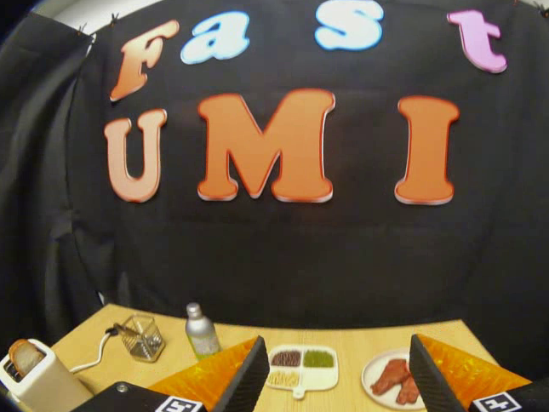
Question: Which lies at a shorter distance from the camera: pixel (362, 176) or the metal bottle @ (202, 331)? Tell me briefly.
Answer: Pretty sure it's the metal bottle @ (202, 331).

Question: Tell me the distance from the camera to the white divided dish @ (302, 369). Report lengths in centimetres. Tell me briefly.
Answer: The white divided dish @ (302, 369) sits about 48.6 centimeters away.

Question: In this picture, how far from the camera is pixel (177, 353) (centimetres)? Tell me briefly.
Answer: Roughly 56.7 centimeters.

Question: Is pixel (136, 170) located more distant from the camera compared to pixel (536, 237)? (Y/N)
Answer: Y

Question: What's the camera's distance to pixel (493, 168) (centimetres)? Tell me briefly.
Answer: 55.7 centimeters from the camera.

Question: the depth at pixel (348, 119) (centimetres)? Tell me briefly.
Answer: It's 64.1 centimeters away.

